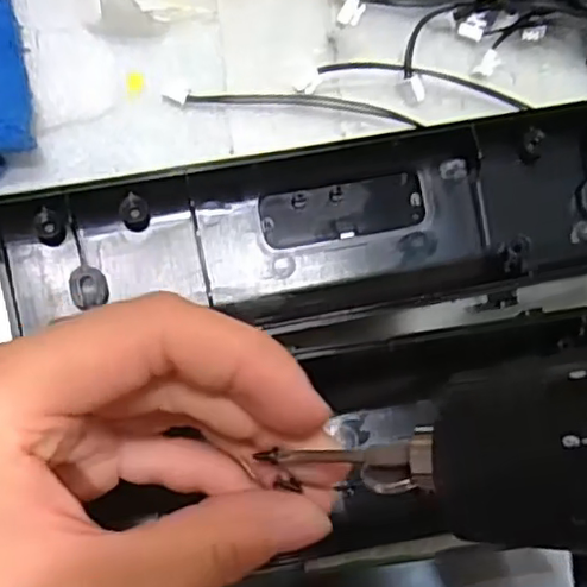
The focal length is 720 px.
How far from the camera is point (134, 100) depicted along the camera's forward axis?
0.919ft

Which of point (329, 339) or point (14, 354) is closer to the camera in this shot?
point (14, 354)

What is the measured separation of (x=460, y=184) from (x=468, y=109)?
3.5 cm

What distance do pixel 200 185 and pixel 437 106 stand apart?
101 mm

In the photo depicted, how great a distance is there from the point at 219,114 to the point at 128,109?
34 millimetres

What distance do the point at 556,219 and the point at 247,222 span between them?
0.12m

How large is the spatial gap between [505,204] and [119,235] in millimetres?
144

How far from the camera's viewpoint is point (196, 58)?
28.7cm

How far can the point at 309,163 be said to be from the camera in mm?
280

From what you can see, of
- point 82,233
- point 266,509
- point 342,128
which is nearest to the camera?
point 266,509

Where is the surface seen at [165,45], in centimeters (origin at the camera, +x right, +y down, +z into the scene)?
(-4.9, -9.2, 28.5)

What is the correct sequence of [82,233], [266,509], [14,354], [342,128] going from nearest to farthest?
1. [14,354]
2. [266,509]
3. [82,233]
4. [342,128]

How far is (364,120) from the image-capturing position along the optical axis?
287mm

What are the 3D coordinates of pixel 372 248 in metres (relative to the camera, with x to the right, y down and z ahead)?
(0.029, -0.016, 0.272)

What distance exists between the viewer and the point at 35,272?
9.84 inches

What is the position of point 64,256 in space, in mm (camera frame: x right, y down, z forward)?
(-80, -12, 254)

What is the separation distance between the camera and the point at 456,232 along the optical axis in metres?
0.27

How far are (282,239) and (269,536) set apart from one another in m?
0.13

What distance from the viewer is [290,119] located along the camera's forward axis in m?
0.29

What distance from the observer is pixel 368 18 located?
0.30 m

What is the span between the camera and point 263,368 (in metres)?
0.15

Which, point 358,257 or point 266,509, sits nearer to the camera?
point 266,509
